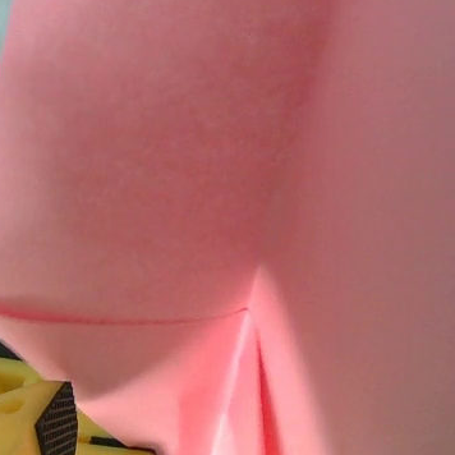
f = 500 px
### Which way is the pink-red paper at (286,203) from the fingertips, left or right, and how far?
1.7cm right

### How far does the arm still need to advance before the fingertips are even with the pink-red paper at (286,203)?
1.4cm

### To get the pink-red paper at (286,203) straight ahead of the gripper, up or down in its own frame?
up

